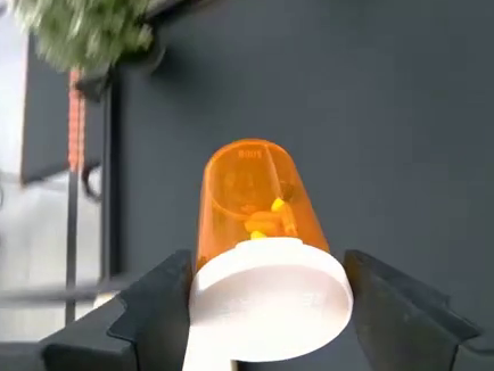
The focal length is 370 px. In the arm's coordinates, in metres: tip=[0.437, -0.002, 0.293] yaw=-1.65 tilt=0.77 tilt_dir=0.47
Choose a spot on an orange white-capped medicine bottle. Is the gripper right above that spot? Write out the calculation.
Orange white-capped medicine bottle: pixel (271, 299)
Spot straight below the gripper: (267, 272)
Offset right in the image ≈ 0.008 m
Offset up in the image ≈ -0.008 m
Image right, in the arm's axes = (cos(yaw), sin(yaw)) = (cos(-1.65), sin(-1.65)) = (-0.079, -0.997)
Image up, in the arm's axes = (-sin(yaw), cos(yaw)) = (0.997, -0.079)
Move = offset right · image right + offset up · image up = 0.008 · (-0.079, -0.997) + (-0.008) · (0.997, -0.079) = (-0.009, -0.007) m
Target = tip + move = (0.437, -0.002) + (-0.009, -0.007) = (0.428, -0.009) m
Distance to move = √((-0.009)² + (-0.007)²) = 0.011 m
Lined up (within 0.02 m)? 0.011 < 0.02, so yes
